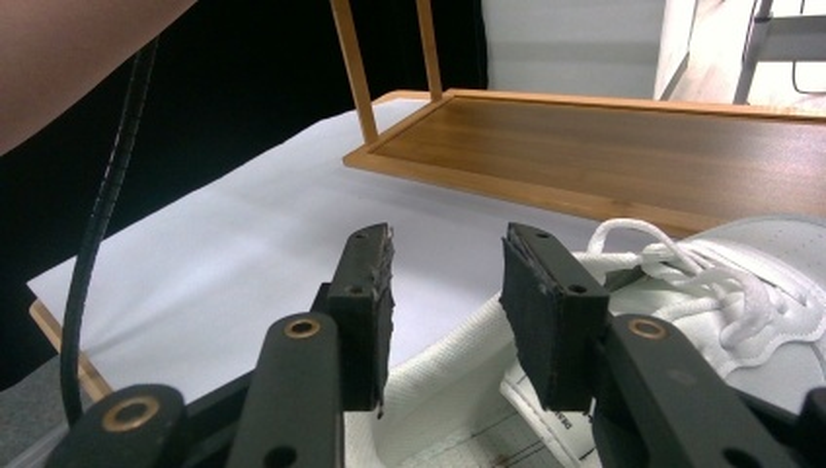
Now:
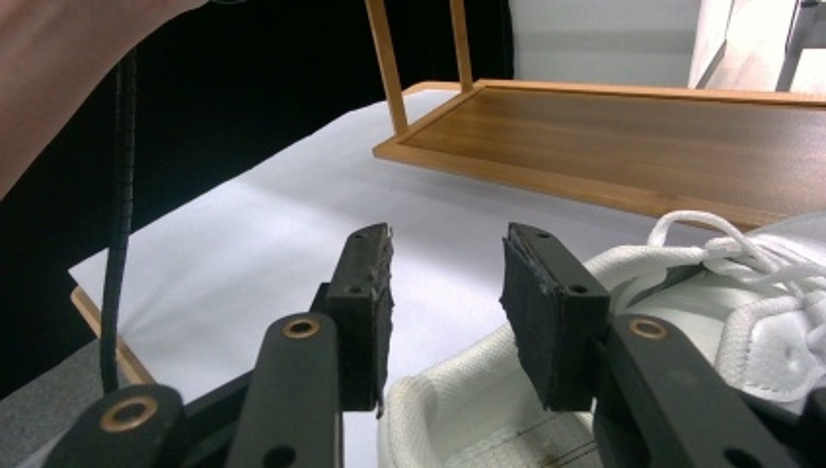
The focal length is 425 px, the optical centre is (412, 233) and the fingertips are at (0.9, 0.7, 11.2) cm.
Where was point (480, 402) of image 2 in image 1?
[433, 406]
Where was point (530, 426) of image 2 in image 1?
[484, 427]
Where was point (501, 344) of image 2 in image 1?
[451, 348]
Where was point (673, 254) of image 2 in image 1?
[608, 260]
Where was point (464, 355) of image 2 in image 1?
[415, 360]
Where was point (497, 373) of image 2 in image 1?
[449, 377]
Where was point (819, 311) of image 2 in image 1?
[735, 310]
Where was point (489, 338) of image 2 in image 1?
[439, 343]
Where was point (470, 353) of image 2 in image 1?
[420, 358]
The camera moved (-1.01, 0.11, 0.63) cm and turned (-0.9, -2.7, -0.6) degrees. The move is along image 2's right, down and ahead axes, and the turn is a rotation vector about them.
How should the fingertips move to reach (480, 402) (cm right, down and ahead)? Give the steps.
In image 1: (433, 406)
Lens distortion: small
With the camera's turn undone = (433, 406) rotated by (0.9, 2.7, 0.6) degrees = (451, 399)
Parallax in x = 451 - 480 = -29 px
Pixels from centre = 451 - 412 = 39 px
Depth = (focal length * move right - pixels from centre * move ahead) / parallax = (425 * (-1.01) - 39 * 0.63) / (-29) = (-429.25 - 24.57) / (-29) = -453.82 / (-29) = 15.6 cm
Right of the camera = (x - centre x) * depth / focal length = (480 - 412) * 15.6 / 425 = 2.5 cm
Down from the camera = (y - centre y) * depth / focal length = (402 - 233) * 15.6 / 425 = 6.2 cm
Offset = (right, down, depth) - fingertips = (2.5, 6.2, 15.6) - (0.9, 0.7, 11.2) = (1.6, 5.5, 4.4) cm
Would closing now pinch that exact spot? no
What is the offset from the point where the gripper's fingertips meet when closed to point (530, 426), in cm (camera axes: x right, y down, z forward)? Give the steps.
In image 1: (484, 427)
Lens distortion: small
With the camera's turn undone = (484, 427) rotated by (0.9, 2.7, 0.6) degrees = (502, 422)
Parallax in x = 502 - 530 = -28 px
Pixels from centre = 502 - 412 = 90 px
Depth = (focal length * move right - pixels from centre * move ahead) / parallax = (425 * (-1.01) - 90 * 0.63) / (-28) = (-429.25 - 56.7) / (-28) = -485.95 / (-28) = 17.4 cm
Right of the camera = (x - centre x) * depth / focal length = (530 - 412) * 17.4 / 425 = 4.8 cm
Down from the camera = (y - centre y) * depth / focal length = (426 - 233) * 17.4 / 425 = 7.9 cm
Offset = (right, down, depth) - fingertips = (4.8, 7.9, 17.4) - (0.9, 0.7, 11.2) = (3.9, 7.2, 6.2) cm
Would closing now pinch that exact spot? no
